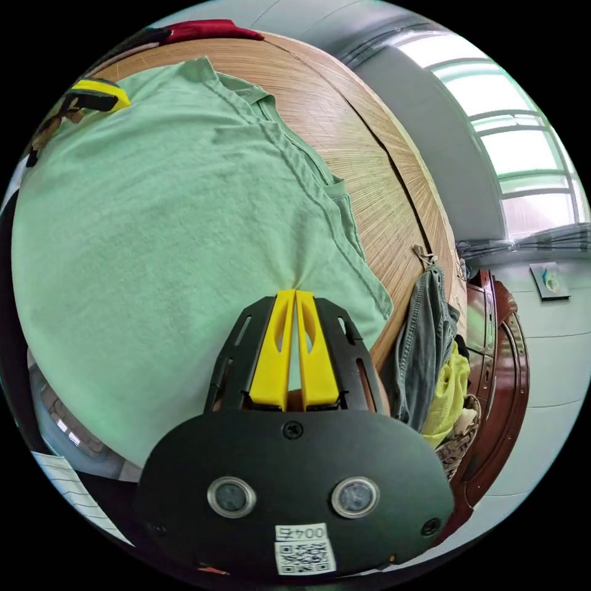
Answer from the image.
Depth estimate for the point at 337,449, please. Its depth is about 3.9cm.
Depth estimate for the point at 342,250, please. Its depth is about 23.1cm.
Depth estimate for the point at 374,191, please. Its depth is about 31.5cm.
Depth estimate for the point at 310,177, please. Its depth is about 19.8cm.
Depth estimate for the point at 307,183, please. Its depth is about 19.6cm.
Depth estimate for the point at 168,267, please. Its depth is about 11.4cm.
